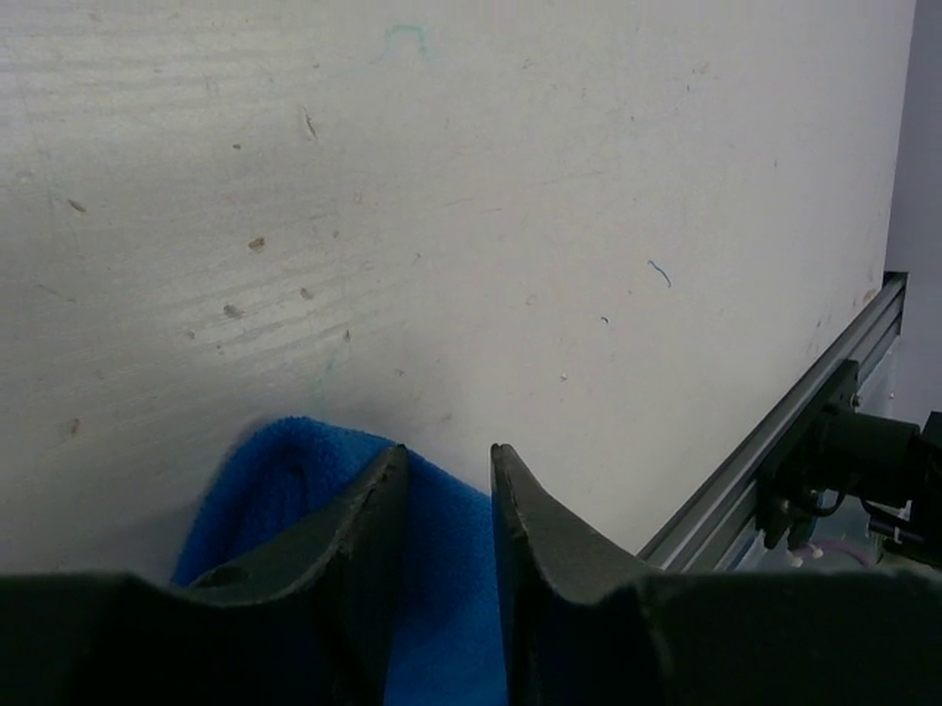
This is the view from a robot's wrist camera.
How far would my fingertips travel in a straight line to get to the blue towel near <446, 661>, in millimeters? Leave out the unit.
51
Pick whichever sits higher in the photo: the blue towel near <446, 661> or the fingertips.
the fingertips
